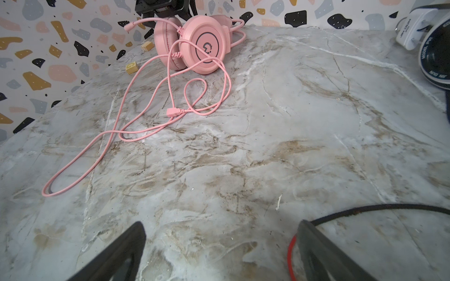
- Are both of these false from the camera's view: 'the ear cup near (166, 35) is left of the gripper' and 'the gripper is right of the ear cup near (166, 35)'?
- no
- Viewing the camera frame through a mirror by mistake, on which side of the gripper would the ear cup near (166, 35) seem to be, left or right?
- right
